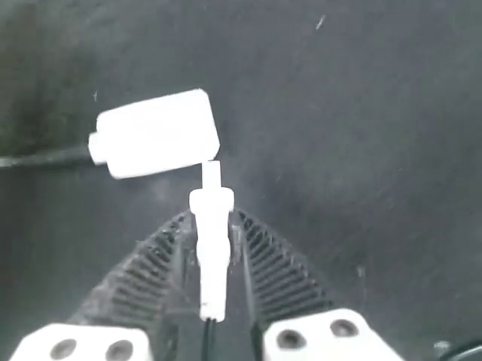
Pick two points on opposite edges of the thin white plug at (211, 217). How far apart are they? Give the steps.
Real span: about 5.5 cm
Edges: (211, 161), (211, 319)
Apparent span = 319 - 161 = 158 px
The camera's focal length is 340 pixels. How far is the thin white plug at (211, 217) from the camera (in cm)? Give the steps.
Distance = focal length * real span / apparent span = 340 * 5.5 / 158 = 11.8 cm
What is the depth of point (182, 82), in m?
0.160
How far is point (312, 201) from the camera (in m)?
0.173
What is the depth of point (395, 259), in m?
0.181
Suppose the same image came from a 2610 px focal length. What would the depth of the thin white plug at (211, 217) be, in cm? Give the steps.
Distance = focal length * real span / apparent span = 2610 * 5.5 / 158 = 90.9 cm
